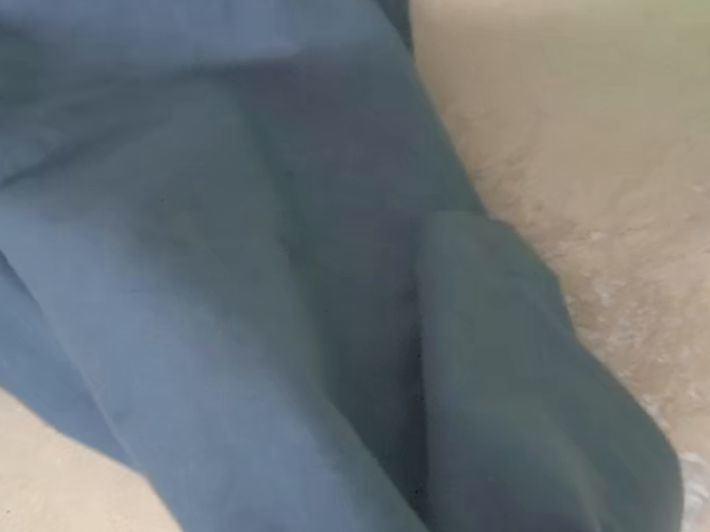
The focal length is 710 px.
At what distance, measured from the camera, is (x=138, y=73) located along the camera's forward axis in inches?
10.93

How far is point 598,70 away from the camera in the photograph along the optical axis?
0.251 m

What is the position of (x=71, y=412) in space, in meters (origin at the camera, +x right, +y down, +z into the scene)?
(-0.101, 0.051, 0.279)

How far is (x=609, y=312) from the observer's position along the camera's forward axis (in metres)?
0.239

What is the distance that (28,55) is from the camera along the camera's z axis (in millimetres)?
284

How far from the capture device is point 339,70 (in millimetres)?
265

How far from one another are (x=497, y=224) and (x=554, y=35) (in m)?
0.071

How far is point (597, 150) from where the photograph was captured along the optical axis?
9.75 inches

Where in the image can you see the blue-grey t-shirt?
[142, 164]

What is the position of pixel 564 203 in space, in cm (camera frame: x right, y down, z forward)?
(7.7, -2.1, 24.9)

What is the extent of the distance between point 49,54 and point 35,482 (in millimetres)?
152

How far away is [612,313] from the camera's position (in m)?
0.239

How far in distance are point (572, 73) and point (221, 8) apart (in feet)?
0.431

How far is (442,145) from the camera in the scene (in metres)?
0.255
